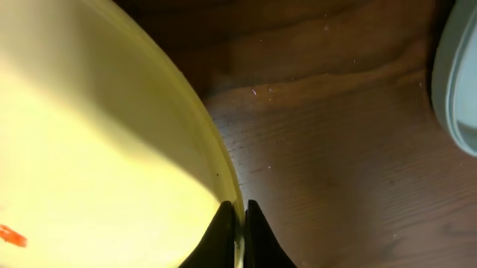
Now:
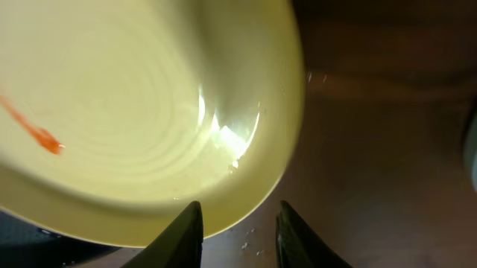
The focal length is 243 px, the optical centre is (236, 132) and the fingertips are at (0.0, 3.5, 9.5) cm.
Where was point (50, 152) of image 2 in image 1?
[17, 246]
